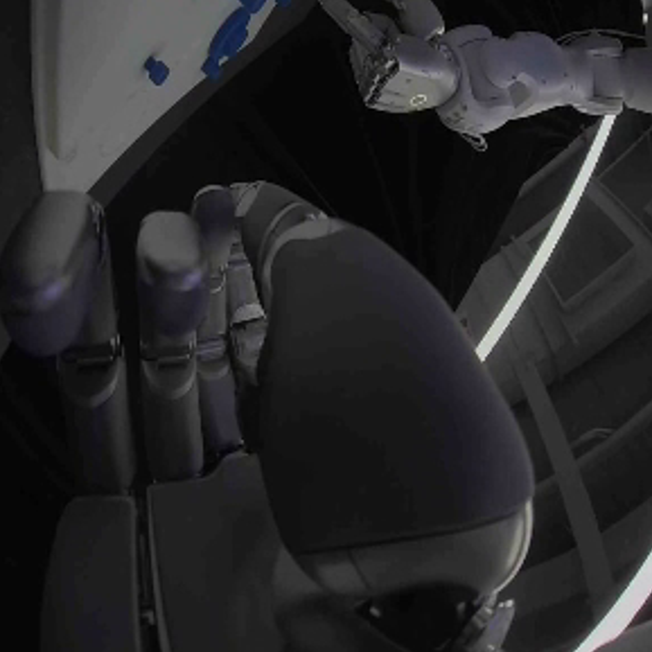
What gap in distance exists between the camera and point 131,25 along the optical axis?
0.099 meters

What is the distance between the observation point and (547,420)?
1.596 m

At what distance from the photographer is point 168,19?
0.413ft

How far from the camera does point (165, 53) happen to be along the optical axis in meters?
0.160

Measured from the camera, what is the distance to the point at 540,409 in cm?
166.5

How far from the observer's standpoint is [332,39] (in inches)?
26.64

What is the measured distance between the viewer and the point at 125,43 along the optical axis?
0.345ft
